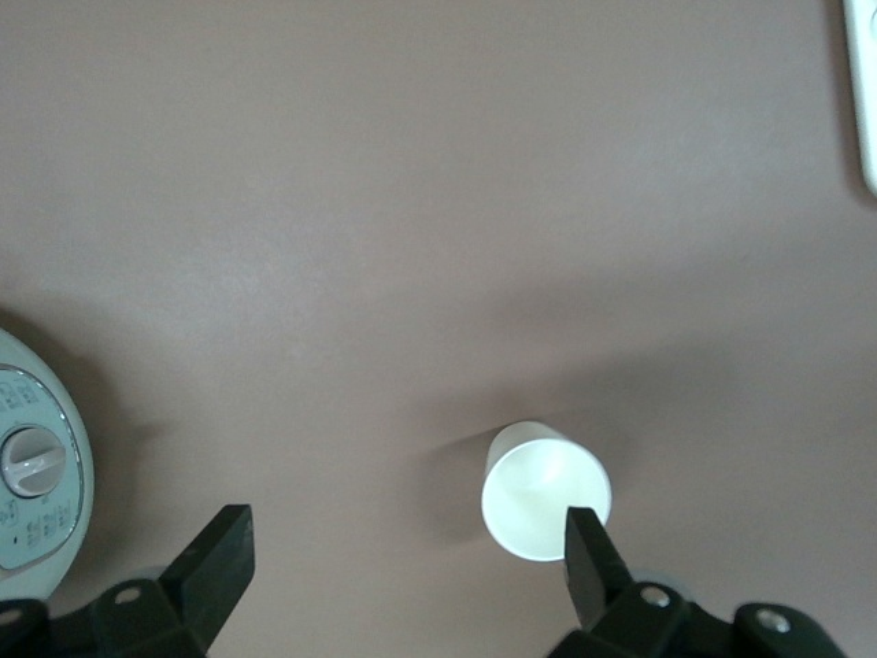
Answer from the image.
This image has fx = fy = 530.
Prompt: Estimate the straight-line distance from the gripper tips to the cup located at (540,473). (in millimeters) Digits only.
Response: 214

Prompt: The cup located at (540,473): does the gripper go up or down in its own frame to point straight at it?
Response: down

